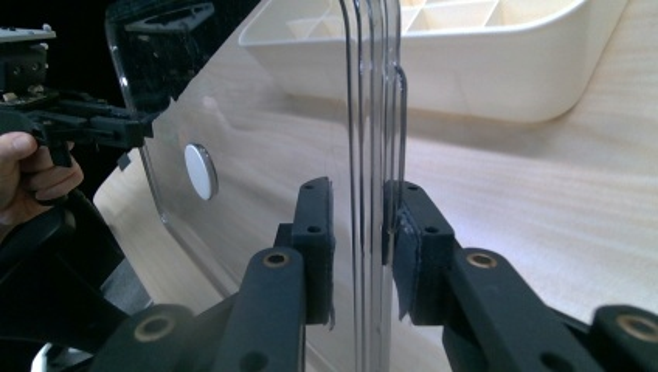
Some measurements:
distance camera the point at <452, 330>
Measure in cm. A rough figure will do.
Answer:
7 centimetres.
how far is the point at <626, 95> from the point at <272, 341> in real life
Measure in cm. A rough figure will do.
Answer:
24 centimetres.
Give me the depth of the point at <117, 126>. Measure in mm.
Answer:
285 millimetres.
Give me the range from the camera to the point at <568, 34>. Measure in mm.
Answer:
154 millimetres.
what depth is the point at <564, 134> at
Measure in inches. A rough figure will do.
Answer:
8 inches.
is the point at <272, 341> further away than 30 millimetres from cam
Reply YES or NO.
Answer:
YES.
